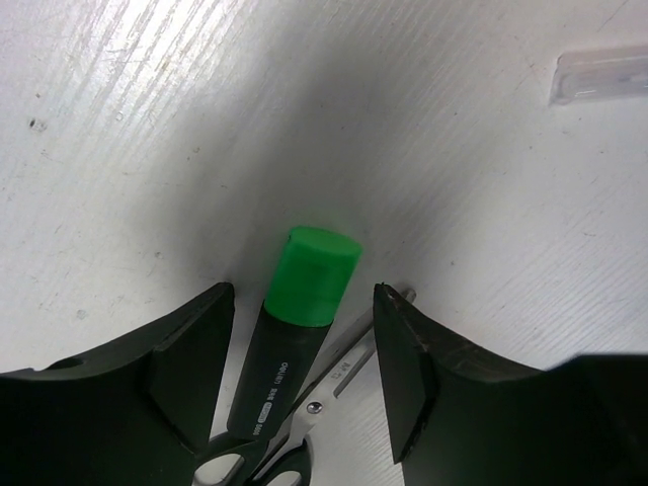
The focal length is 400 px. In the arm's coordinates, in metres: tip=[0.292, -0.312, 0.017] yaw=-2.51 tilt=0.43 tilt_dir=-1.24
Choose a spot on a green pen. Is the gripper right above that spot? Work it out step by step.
Green pen: at (318, 262)
Going straight down, the gripper lands at: (302, 291)
Offset right in the picture ≈ 0.005 m
Offset up in the picture ≈ 0.019 m
Picture right, in the arm's axes = (cos(yaw), sin(yaw)) = (cos(-2.51), sin(-2.51)) = (-0.807, -0.590)
Picture up, in the arm's axes = (-sin(yaw), cos(yaw)) = (0.590, -0.807)
Move = offset right × picture right + offset up × picture up = 0.005 × (-0.807, -0.590) + 0.019 × (0.590, -0.807) = (0.007, -0.018) m
Goal = tip + move = (0.292, -0.312) + (0.007, -0.018) = (0.299, -0.330) m
Length of the move = √(0.007² + (-0.018)²) = 0.019 m
Lined up (within 0.02 m)? 0.019 < 0.02, so yes
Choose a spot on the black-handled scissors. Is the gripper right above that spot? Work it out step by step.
Black-handled scissors: at (264, 460)
Going straight down, the gripper lands at: (302, 291)
Offset right in the picture ≈ -0.020 m
Offset up in the picture ≈ -0.104 m
Picture right, in the arm's axes = (cos(yaw), sin(yaw)) = (cos(-2.51), sin(-2.51)) = (-0.807, -0.590)
Picture up, in the arm's axes = (-sin(yaw), cos(yaw)) = (0.590, -0.807)
Move = offset right × picture right + offset up × picture up = -0.020 × (-0.807, -0.590) + (-0.104) × (0.590, -0.807) = (-0.045, 0.096) m
Goal = tip + move = (0.292, -0.312) + (-0.045, 0.096) = (0.247, -0.216) m
Length of the move = √((-0.045)² + 0.096²) = 0.106 m
Lined up (within 0.02 m)? 0.106 ≥ 0.02, so no
